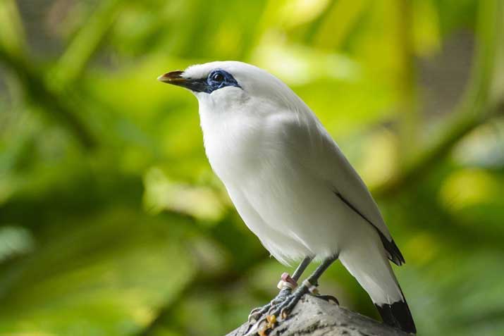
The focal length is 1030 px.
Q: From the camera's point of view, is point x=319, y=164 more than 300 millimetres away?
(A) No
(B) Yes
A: B
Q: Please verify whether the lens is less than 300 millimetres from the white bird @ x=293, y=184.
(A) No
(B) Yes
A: A
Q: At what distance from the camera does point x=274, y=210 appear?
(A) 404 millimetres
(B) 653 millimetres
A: B
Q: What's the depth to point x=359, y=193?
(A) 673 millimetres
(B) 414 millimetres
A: A
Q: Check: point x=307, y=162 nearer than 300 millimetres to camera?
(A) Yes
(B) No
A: B
